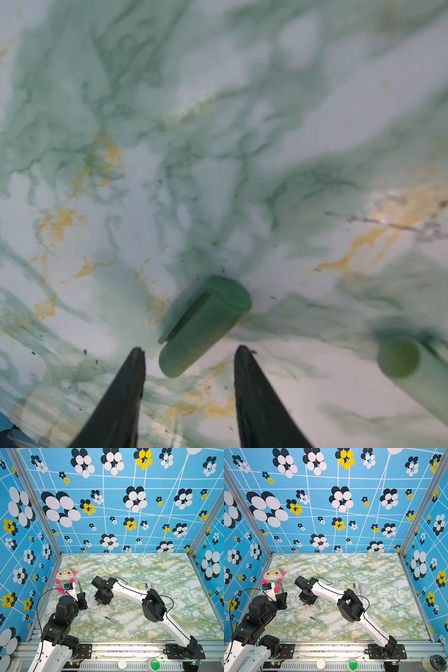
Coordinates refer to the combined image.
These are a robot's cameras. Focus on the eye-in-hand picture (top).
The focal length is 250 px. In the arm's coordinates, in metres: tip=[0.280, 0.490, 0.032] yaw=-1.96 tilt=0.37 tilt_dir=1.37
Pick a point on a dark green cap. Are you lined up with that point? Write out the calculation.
Dark green cap: at (205, 326)
Spot straight below the gripper: (189, 349)
Error right in the picture ~ 0.006 m
Error up in the picture ~ 0.017 m
Picture right, in the arm's axes = (cos(yaw), sin(yaw)) = (cos(-1.96), sin(-1.96)) = (-0.379, -0.925)
Picture up, in the arm's axes = (-sin(yaw), cos(yaw)) = (0.925, -0.379)
Move = error right * picture right + error up * picture up = 0.006 * (-0.379, -0.925) + 0.017 * (0.925, -0.379) = (0.013, -0.012) m
Goal = tip + move = (0.280, 0.490) + (0.013, -0.012) = (0.293, 0.478) m
Length of the move = sqrt(0.013**2 + (-0.012)**2) = 0.018 m
Lined up (within 0.02 m)? 0.018 < 0.02, so yes
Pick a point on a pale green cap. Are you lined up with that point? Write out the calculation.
Pale green cap: at (430, 372)
Spot straight below the gripper: (189, 349)
Error right in the picture ~ 0.069 m
Error up in the picture ~ 0.022 m (as if seen from straight overhead; perspective puts the point's pixel below the landing spot)
Picture right, in the arm's axes = (cos(yaw), sin(yaw)) = (cos(-1.96), sin(-1.96)) = (-0.379, -0.925)
Picture up, in the arm's axes = (-sin(yaw), cos(yaw)) = (0.925, -0.379)
Move = error right * picture right + error up * picture up = 0.069 * (-0.379, -0.925) + 0.022 * (0.925, -0.379) = (-0.006, -0.072) m
Goal = tip + move = (0.280, 0.490) + (-0.006, -0.072) = (0.274, 0.418) m
Length of the move = sqrt((-0.006)**2 + (-0.072)**2) = 0.072 m
Lined up (within 0.02 m)? 0.072 >= 0.02, so no
